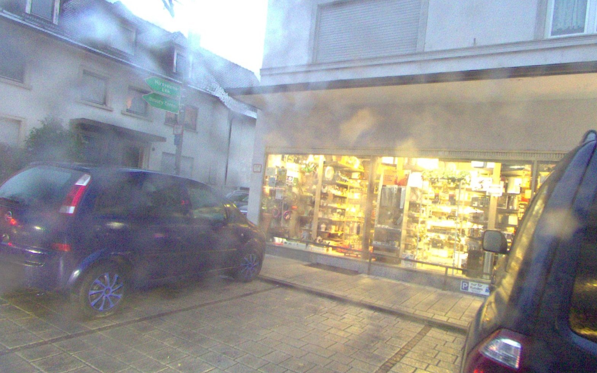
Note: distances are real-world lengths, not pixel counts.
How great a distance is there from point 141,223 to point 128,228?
0.58 feet

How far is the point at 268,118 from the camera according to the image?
31.6 ft

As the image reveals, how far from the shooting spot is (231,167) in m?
21.9

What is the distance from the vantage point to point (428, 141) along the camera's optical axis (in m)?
7.44

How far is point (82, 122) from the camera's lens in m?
16.3

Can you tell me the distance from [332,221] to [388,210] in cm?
192

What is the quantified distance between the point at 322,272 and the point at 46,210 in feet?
16.5

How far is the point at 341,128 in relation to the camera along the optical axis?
8.49 m

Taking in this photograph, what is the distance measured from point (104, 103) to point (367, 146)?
1447 cm

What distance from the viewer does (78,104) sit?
16952 mm

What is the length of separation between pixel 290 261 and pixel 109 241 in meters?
4.97

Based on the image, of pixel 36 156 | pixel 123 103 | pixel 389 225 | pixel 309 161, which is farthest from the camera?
pixel 123 103

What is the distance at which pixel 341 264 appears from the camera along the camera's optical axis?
26.5 ft

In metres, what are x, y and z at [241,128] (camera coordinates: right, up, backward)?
(-3.28, 3.24, -22.34)

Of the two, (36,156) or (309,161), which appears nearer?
(309,161)

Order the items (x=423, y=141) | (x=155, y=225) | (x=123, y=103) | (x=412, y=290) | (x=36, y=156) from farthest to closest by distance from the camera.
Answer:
1. (x=123, y=103)
2. (x=36, y=156)
3. (x=423, y=141)
4. (x=412, y=290)
5. (x=155, y=225)

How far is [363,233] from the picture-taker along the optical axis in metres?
8.03

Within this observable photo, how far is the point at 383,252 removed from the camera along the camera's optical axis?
8146mm

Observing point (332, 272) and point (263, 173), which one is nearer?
point (332, 272)

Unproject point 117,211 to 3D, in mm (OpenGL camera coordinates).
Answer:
(-1978, -271, -4221)

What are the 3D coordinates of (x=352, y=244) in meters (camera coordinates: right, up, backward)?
(1.27, -1.30, -8.74)

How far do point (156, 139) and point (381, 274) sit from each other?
1437 centimetres

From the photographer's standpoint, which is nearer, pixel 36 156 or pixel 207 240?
pixel 207 240
